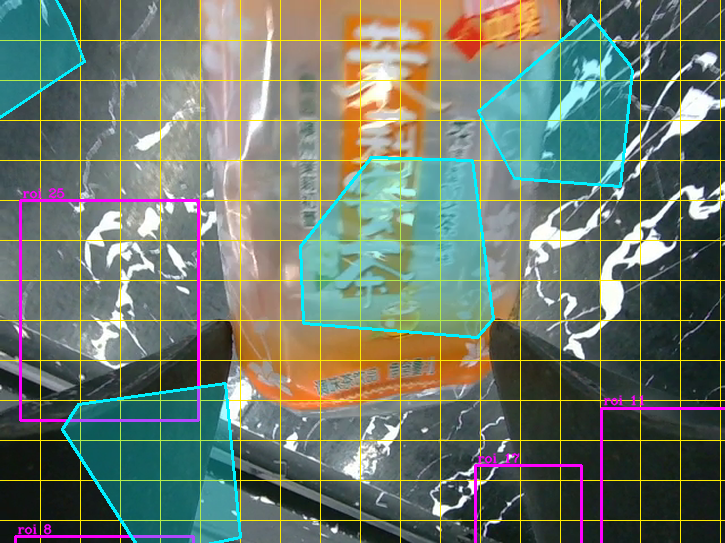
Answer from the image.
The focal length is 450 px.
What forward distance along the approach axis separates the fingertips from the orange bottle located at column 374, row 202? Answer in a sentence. The axial distance from the jaws to the orange bottle located at column 374, row 202 is 1.1 cm.
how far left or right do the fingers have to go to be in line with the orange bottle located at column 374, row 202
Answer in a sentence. The side-to-side move that centers the gripper on the orange bottle located at column 374, row 202 is 0.4 cm right.
